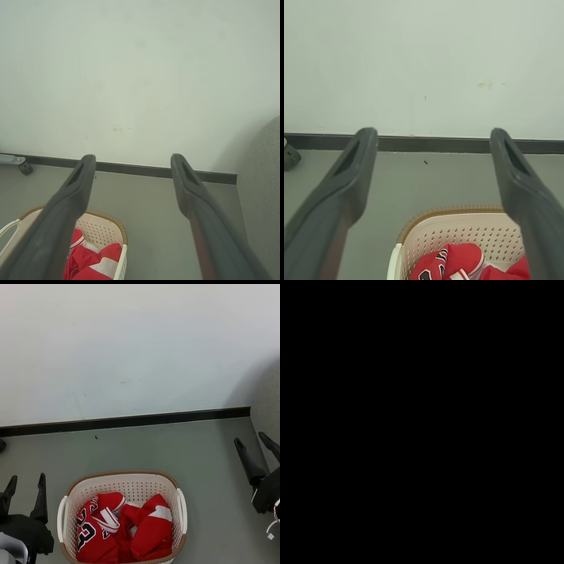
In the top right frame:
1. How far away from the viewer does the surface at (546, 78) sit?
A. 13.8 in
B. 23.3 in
B. 23.3 in
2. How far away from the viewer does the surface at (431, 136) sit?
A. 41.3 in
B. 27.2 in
B. 27.2 in
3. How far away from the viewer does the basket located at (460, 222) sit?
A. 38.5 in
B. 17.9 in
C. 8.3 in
B. 17.9 in
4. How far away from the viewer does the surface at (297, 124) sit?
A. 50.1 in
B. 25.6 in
B. 25.6 in
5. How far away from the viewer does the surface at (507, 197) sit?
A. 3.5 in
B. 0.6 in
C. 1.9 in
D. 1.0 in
A. 3.5 in
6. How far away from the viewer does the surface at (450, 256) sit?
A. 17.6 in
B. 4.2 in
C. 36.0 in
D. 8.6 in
A. 17.6 in
